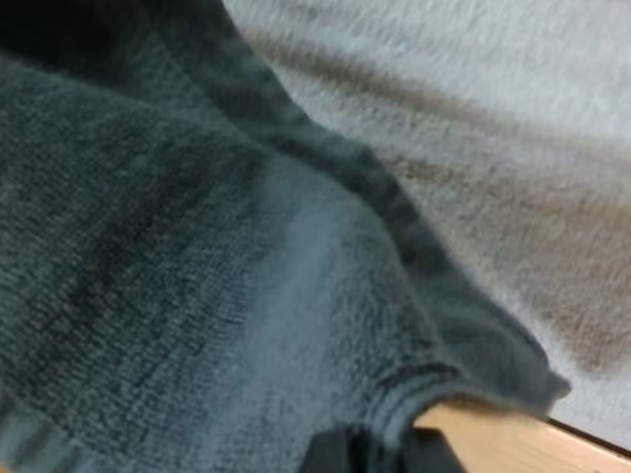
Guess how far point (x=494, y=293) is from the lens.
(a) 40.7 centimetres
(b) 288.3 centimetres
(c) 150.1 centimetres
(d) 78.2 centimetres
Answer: (a)
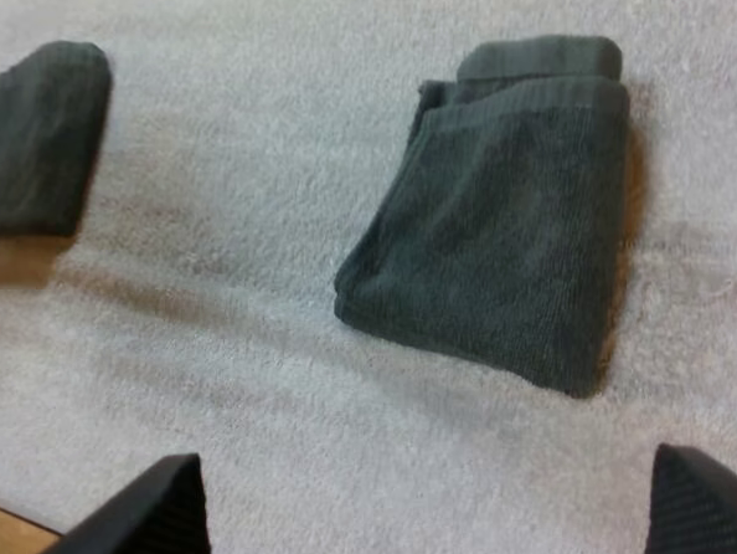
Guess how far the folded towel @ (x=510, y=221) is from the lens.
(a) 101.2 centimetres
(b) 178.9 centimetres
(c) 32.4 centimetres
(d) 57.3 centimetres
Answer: (c)
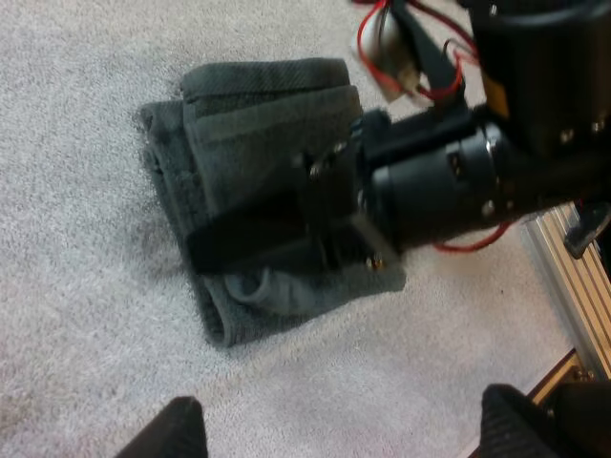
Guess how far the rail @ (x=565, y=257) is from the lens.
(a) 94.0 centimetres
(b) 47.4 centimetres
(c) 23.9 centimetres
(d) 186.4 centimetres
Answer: (b)
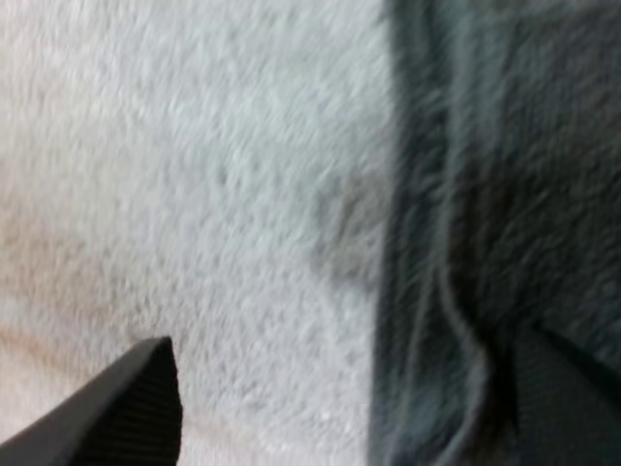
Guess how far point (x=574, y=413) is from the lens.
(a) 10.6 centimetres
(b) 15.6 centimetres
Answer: (a)
